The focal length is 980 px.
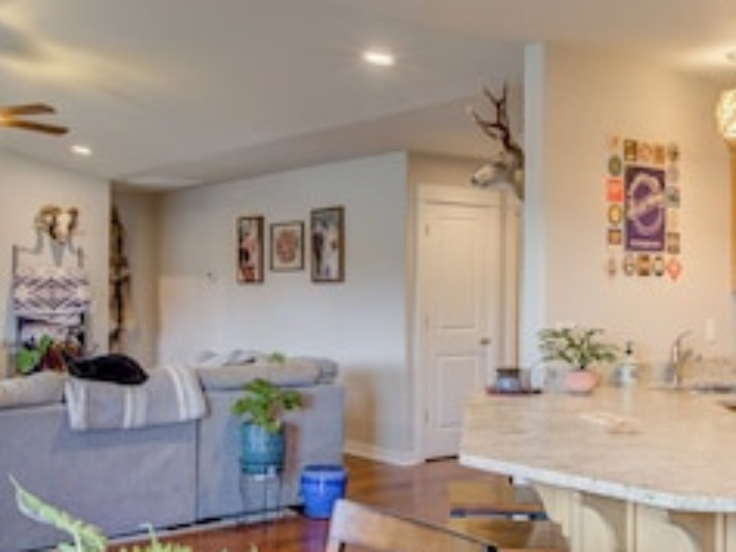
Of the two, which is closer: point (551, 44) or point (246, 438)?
point (551, 44)

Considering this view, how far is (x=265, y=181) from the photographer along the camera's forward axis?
9.09 m

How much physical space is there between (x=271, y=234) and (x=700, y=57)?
16.8ft

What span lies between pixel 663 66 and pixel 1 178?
659 centimetres

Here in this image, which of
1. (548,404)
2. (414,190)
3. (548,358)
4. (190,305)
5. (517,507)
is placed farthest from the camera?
(190,305)

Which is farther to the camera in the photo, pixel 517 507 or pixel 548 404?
pixel 548 404

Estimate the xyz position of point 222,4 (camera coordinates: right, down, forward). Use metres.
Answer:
(-0.72, -1.33, 4.94)

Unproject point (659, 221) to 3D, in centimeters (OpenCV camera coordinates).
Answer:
(137, -25, 461)

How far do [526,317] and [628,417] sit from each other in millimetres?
1166

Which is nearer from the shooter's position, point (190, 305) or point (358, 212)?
point (358, 212)

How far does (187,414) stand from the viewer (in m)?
5.01

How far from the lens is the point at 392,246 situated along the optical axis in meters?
7.48

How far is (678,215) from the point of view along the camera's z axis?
4714 mm

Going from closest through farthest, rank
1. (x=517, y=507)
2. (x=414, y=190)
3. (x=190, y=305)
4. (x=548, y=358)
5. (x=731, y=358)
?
(x=517, y=507)
(x=548, y=358)
(x=731, y=358)
(x=414, y=190)
(x=190, y=305)

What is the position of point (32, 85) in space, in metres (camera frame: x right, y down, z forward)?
(-2.43, -1.37, 7.24)

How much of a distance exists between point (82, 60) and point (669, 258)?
3.90 m

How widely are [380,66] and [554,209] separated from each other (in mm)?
1661

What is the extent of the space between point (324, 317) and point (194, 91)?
237 centimetres

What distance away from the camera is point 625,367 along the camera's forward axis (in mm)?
4181

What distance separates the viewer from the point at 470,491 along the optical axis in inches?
124

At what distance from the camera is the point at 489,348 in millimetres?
7853

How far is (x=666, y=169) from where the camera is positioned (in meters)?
4.65

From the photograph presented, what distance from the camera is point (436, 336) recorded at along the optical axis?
7516mm
